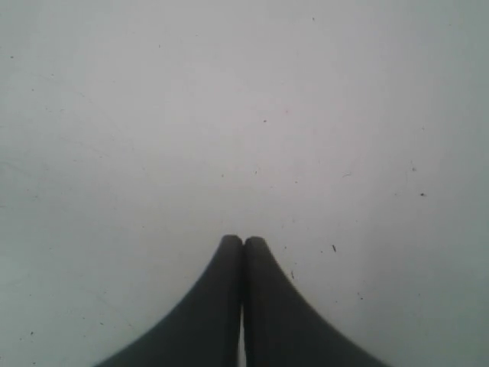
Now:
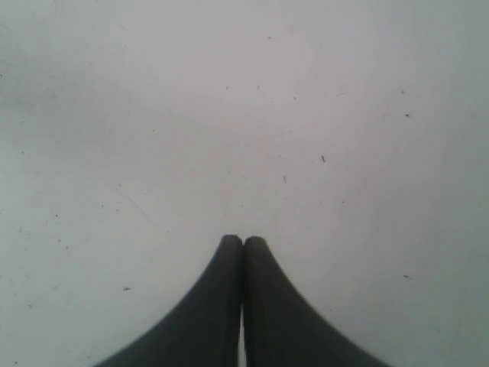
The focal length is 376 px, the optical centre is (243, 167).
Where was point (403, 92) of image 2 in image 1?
[414, 166]
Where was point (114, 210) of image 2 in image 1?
[92, 321]
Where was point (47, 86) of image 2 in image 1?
[22, 181]
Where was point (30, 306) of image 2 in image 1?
out of view
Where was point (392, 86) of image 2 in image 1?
[401, 161]
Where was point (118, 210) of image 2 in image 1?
[97, 321]
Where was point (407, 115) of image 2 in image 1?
[421, 195]
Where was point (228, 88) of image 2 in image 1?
[220, 172]
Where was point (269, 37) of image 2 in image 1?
[263, 116]
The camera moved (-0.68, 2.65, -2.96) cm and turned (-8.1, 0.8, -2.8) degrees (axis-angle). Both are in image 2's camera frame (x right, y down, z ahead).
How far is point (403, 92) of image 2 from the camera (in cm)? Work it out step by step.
In image 1: (414, 166)
Lens distortion: small
Without the rotation = (414, 166) rotated by (8.1, -0.8, 2.8) degrees = (410, 121)
Shift in y = 121 − 92 = 29 px
Pixels from centre = 121 − 167 = -46 px
Depth = (focal length × move down − pixels from centre × move ahead) ÷ shift = (376 × 2.65 − (-46) × (-2.96)) ÷ 29 = (996.4 − 136.16) ÷ 29 = 860.24 ÷ 29 = 29.7 cm
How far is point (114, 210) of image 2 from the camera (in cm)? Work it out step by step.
In image 1: (92, 321)
Lens distortion: small
Without the rotation = (92, 321) rotated by (8.1, -0.8, 2.8) degrees = (87, 255)
Shift in y = 255 − 210 = 45 px
Pixels from centre = 255 − 167 = 88 px
Depth = (focal length × move down − pixels from centre × move ahead) ÷ shift = (376 × 2.65 − 88 × (-2.96)) ÷ 45 = (996.4 − (-260.48)) ÷ 45 = 1256.88 ÷ 45 = 27.9 cm
